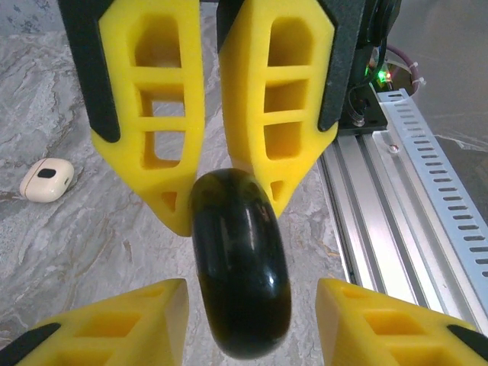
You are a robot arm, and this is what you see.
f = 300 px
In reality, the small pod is 4.5cm wide.
